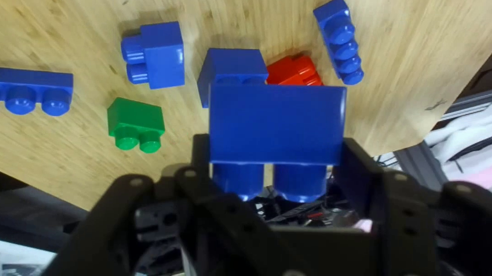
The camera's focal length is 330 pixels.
Q1. Depth of the small green brick at [136, 119] from the viewer?
A1. about 40 centimeters

Q2. Can I get the width of the small green brick at [136, 119]?
A2. about 7 centimeters

Q3. Tell me how far into the scene the small blue block at [277, 124] sits, measured from the camera.
A3. about 15 centimeters

